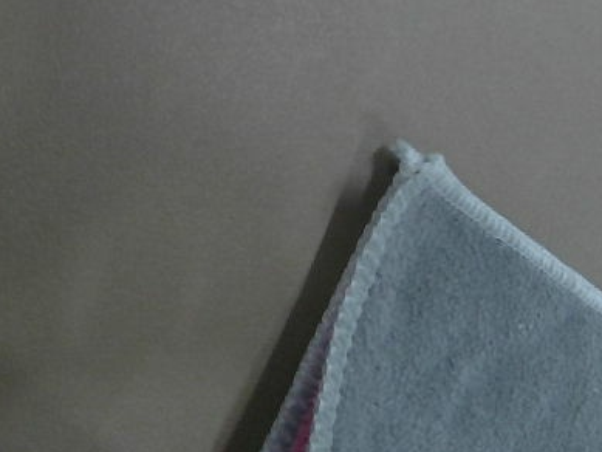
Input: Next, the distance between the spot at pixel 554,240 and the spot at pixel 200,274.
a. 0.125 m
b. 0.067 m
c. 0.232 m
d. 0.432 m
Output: a. 0.125 m
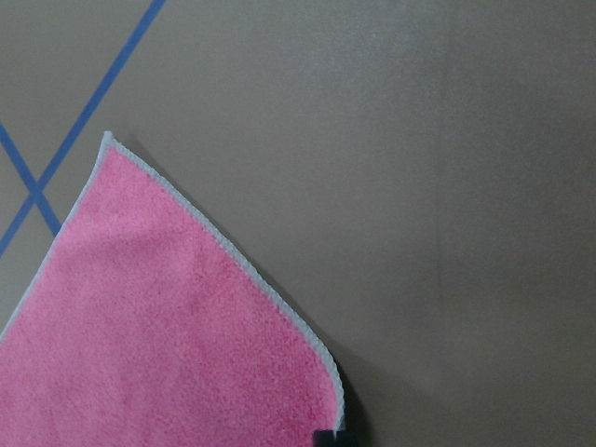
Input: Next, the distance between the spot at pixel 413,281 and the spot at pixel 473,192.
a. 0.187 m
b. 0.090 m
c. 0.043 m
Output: c. 0.043 m
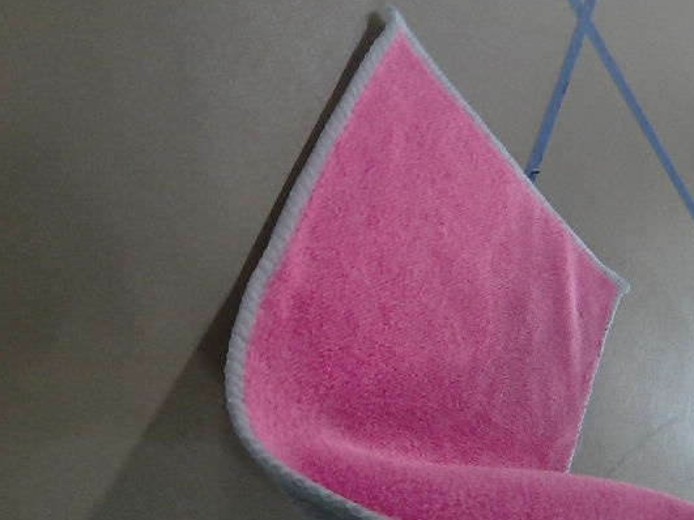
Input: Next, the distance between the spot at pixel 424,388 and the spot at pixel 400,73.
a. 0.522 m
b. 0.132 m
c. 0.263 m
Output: b. 0.132 m
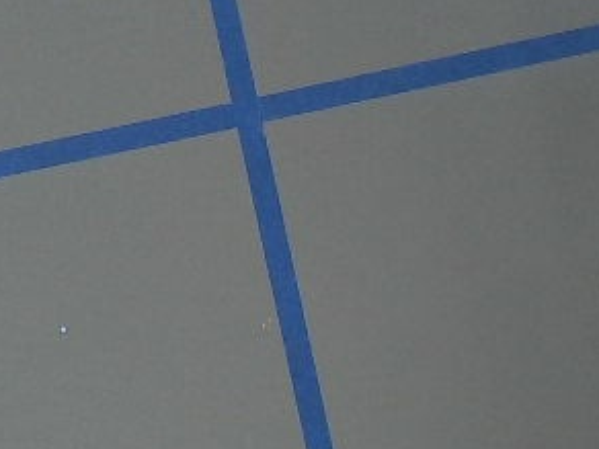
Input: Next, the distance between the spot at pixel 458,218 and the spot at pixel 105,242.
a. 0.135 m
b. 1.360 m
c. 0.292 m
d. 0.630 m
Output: a. 0.135 m
